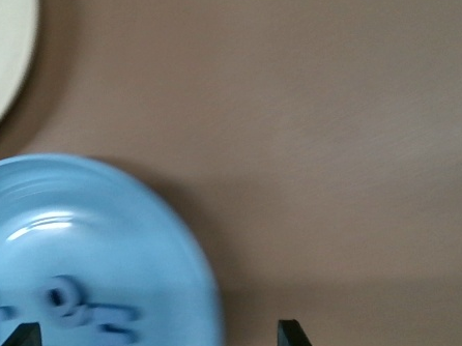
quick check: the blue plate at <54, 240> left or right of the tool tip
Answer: Measured against the claw, the blue plate at <54, 240> lies left.
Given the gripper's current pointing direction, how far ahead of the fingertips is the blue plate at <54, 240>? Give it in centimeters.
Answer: To be level with the blue plate at <54, 240>, the gripper must still advance 9.0 cm.
